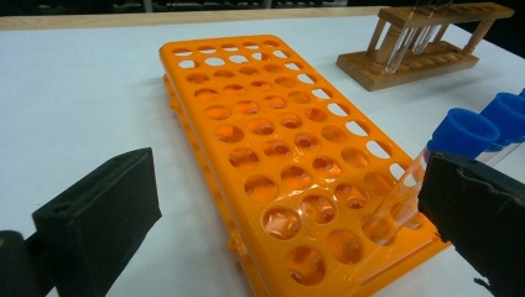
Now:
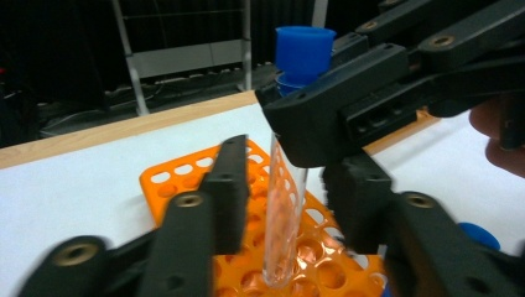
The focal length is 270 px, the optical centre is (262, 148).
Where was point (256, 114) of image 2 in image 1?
[278, 26]
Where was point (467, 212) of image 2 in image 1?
hidden
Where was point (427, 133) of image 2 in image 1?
[457, 76]
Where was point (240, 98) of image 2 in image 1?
[262, 14]
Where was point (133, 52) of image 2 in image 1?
out of view
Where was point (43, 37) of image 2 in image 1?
out of view
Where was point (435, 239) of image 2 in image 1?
on the gripper
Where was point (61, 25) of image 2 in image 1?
out of view
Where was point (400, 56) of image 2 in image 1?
moved
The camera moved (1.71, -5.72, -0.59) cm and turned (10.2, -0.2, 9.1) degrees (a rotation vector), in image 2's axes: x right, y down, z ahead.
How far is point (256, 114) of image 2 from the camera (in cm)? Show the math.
In image 1: (278, 26)
Lens distortion: small
Without the rotation = (278, 26) rotated by (-10.2, 0.2, -9.1) degrees = (263, 79)
Shift in y = 79 - 114 = -35 px
Pixels from centre = 79 - 148 = -69 px
Depth = (focal length * move down - pixels from centre * move ahead) / shift = (270 * (-5.72) - (-69) * (-0.59)) / (-35) = (-1544.4 - 40.71) / (-35) = -1585.11 / (-35) = 45.3 cm
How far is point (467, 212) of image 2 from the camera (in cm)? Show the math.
In image 1: hidden, so can't triangulate
Depth: about 28.7 cm
